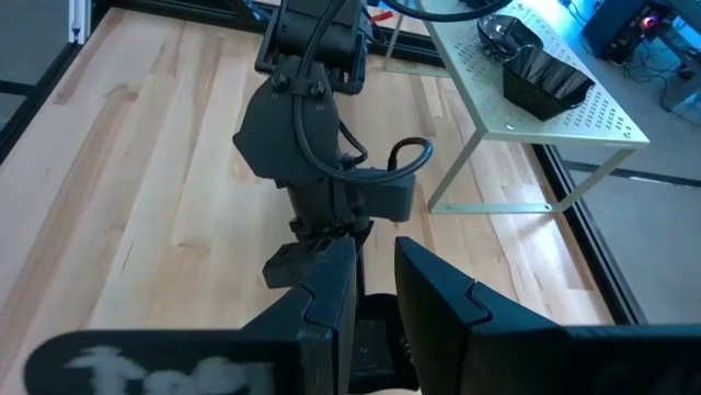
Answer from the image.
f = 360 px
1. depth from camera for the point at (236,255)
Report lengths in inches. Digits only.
15.0
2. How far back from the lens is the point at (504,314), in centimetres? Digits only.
6.1
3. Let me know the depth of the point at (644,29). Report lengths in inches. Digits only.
116.3
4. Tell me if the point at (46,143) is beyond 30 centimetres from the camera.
Yes
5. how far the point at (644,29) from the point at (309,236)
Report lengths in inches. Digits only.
154.9
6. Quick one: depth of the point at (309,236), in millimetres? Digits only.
287
